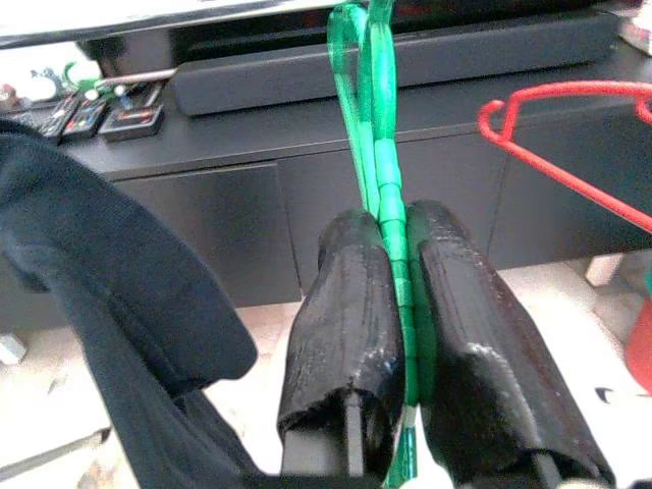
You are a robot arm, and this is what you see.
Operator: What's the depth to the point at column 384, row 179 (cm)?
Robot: About 9.3 cm
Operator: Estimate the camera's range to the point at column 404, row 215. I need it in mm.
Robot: About 89 mm
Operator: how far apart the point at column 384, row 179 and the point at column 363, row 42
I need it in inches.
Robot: About 1.5 in
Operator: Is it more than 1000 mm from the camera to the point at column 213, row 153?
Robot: Nope
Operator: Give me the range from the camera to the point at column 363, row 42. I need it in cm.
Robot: About 10.3 cm
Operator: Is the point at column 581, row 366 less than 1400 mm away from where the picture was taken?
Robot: Yep
